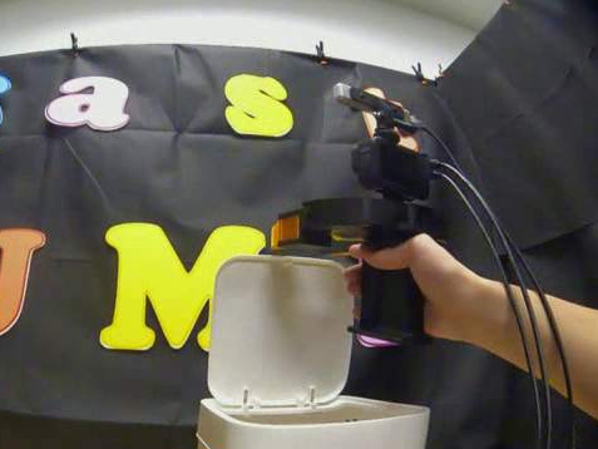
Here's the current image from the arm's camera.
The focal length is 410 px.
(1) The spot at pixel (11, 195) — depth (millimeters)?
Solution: 774mm
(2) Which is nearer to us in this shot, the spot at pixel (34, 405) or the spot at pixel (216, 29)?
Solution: The spot at pixel (34, 405)
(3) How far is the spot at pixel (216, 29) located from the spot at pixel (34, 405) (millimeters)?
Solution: 1679mm
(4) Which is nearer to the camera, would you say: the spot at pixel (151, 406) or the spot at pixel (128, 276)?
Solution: The spot at pixel (151, 406)
